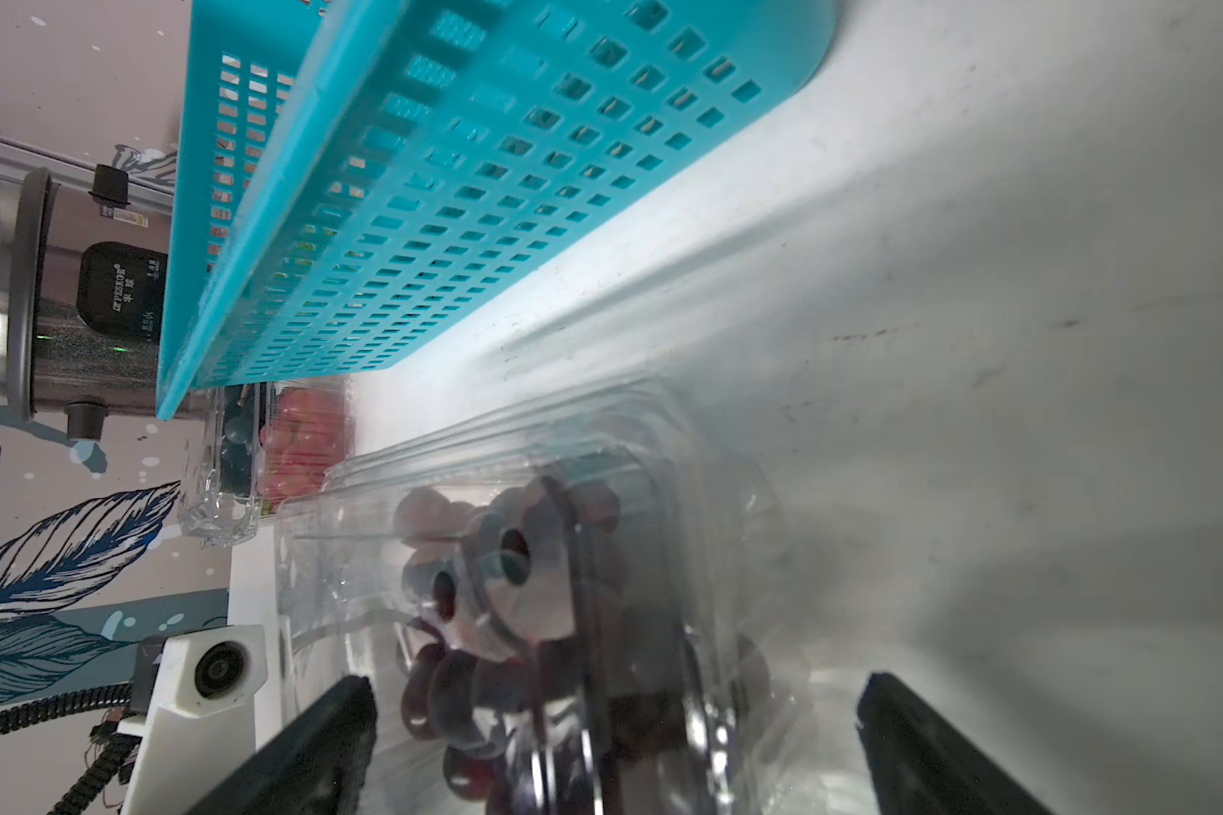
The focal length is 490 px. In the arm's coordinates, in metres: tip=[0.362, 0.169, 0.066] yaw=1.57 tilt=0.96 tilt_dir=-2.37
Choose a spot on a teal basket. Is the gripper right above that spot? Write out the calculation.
Teal basket: at (450, 176)
Going straight down, the gripper lands at: (757, 648)
Gap right in the image: about -0.038 m
Gap up in the image: about 0.110 m
Image right, in the arm's axes = (cos(yaw), sin(yaw)) = (cos(1.57), sin(1.57)) = (0.001, 1.000)
Image up, in the arm's axes = (-sin(yaw), cos(yaw)) = (-1.000, 0.001)
Move = gap right * image right + gap up * image up = -0.038 * (0.001, 1.000) + 0.110 * (-1.000, 0.001) = (-0.110, -0.038) m
New position = tip + move = (0.362, 0.169) + (-0.110, -0.038) = (0.252, 0.131) m
Distance to move = sqrt((-0.110)^2 + (-0.038)^2) = 0.116 m
Lined up (within 0.02 m)? 0.116 >= 0.02, so no
